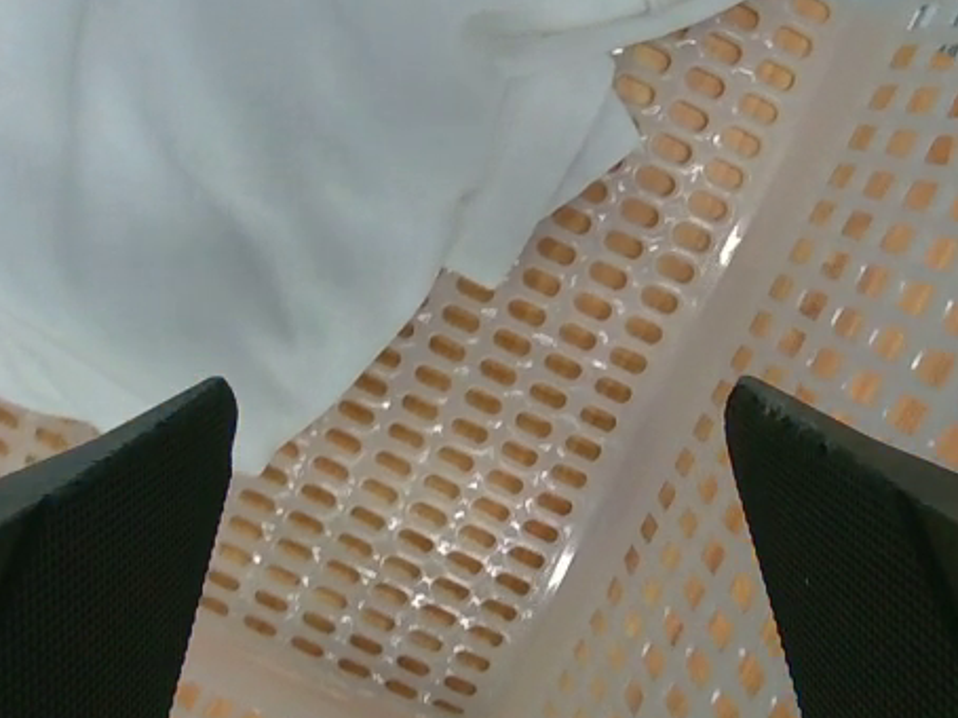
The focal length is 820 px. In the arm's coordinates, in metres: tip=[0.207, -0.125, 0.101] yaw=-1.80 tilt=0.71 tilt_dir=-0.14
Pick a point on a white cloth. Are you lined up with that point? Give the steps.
White cloth: pixel (256, 60)
Going straight down, the gripper lands at: (508, 325)
Offset right in the image ≈ -0.052 m
Offset up in the image ≈ 0.067 m
Image right, in the arm's axes = (cos(yaw), sin(yaw)) = (cos(-1.80), sin(-1.80)) = (-0.227, -0.974)
Image up, in the arm's axes = (-sin(yaw), cos(yaw)) = (0.974, -0.227)
Move = offset right * image right + offset up * image up = -0.052 * (-0.227, -0.974) + 0.067 * (0.974, -0.227) = (0.077, 0.035) m
New position = tip + move = (0.207, -0.125) + (0.077, 0.035) = (0.284, -0.090) m
Distance to move = sqrt(0.077^2 + 0.035^2) = 0.085 m
Lined up (within 0.02 m)? 0.085 >= 0.02, so no
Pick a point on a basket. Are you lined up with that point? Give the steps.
Basket: pixel (486, 596)
Going straight down, the gripper lands at: (508, 325)
Offset right in the image ≈ -0.007 m
Offset up in the image ≈ -0.082 m
Image right, in the arm's axes = (cos(yaw), sin(yaw)) = (cos(-1.80), sin(-1.80)) = (-0.227, -0.974)
Image up, in the arm's axes = (-sin(yaw), cos(yaw)) = (0.974, -0.227)
Move = offset right * image right + offset up * image up = -0.007 * (-0.227, -0.974) + (-0.082) * (0.974, -0.227) = (-0.078, 0.025) m
New position = tip + move = (0.207, -0.125) + (-0.078, 0.025) = (0.129, -0.100) m
Distance to move = sqrt((-0.078)^2 + 0.025^2) = 0.082 m
Lined up (within 0.02 m)? 0.082 >= 0.02, so no
